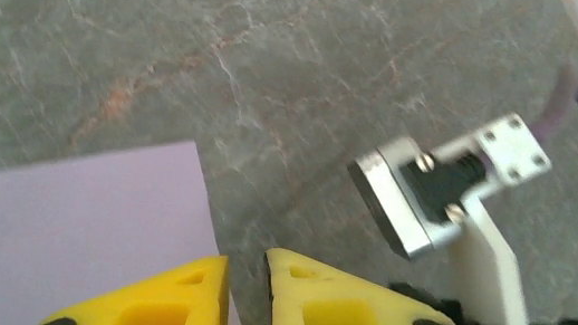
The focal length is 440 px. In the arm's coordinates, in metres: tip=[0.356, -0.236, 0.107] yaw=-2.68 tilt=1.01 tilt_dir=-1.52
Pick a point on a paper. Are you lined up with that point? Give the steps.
Paper: pixel (71, 230)
Where the gripper would land if lowered vertically: (118, 293)
Error right in the image ≈ -0.021 m
Error up in the image ≈ 0.021 m
Image right, in the arm's axes = (cos(yaw), sin(yaw)) = (cos(-2.68), sin(-2.68)) = (-0.895, -0.445)
Image up, in the arm's axes = (-sin(yaw), cos(yaw)) = (0.445, -0.895)
Move = error right * image right + error up * image up = -0.021 * (-0.895, -0.445) + 0.021 * (0.445, -0.895) = (0.028, -0.009) m
Target = tip + move = (0.356, -0.236) + (0.028, -0.009) = (0.384, -0.245) m
Distance to move = sqrt(0.028^2 + (-0.009)^2) = 0.029 m
Lined up (within 0.02 m)? 0.029 >= 0.02, so no
